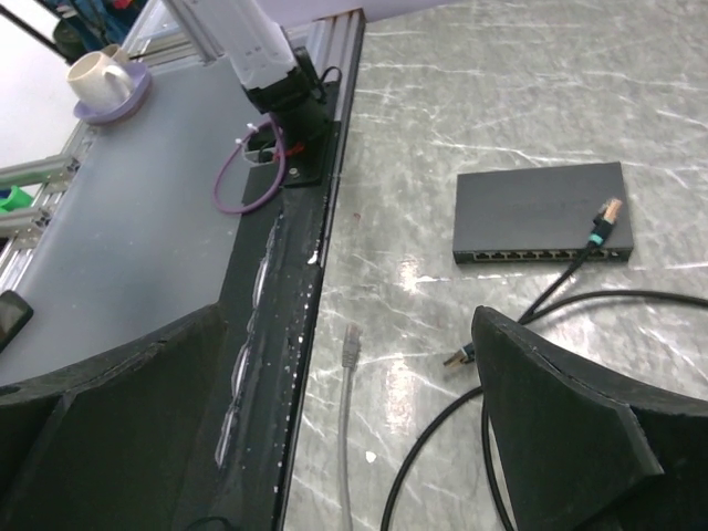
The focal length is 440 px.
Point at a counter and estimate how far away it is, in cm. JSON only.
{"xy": [443, 89], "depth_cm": 59.0}
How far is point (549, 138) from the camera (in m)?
0.49
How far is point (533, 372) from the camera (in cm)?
9.6
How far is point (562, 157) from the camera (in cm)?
47.5
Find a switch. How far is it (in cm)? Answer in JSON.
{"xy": [542, 210], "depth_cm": 42.0}
